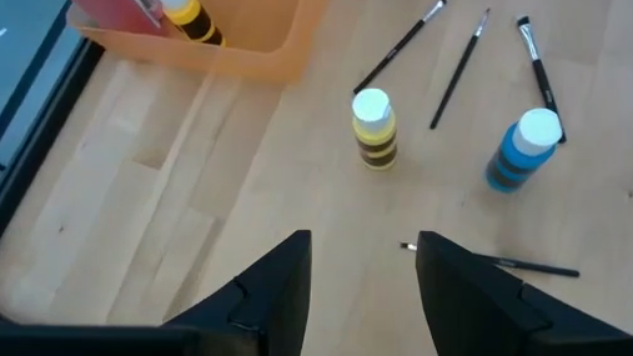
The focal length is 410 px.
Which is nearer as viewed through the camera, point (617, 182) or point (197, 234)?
point (617, 182)

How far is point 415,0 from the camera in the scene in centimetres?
42.2

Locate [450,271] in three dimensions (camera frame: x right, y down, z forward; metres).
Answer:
(0.027, 0.019, 0.082)

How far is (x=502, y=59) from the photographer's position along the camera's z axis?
1.253 feet

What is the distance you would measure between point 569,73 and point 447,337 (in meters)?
0.371

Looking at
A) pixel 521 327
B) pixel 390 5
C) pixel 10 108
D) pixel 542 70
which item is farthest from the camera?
pixel 10 108

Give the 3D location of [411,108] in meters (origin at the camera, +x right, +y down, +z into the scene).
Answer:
(0.091, -0.067, 0.387)

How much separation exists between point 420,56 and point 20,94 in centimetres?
186.9

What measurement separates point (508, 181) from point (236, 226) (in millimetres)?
244

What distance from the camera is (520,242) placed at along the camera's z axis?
0.330 m

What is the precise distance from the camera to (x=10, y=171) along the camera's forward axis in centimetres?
45.0

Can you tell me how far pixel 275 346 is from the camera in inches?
2.57

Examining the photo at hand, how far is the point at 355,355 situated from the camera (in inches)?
13.05

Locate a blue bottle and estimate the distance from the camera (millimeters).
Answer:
(522,150), 268 millimeters

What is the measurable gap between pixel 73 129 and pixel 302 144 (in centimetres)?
27.3

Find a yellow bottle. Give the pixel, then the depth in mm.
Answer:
(373, 129), 293 mm

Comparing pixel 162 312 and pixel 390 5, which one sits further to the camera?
pixel 390 5

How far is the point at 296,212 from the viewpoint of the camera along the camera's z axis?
1.243 feet

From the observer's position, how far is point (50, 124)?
462 mm
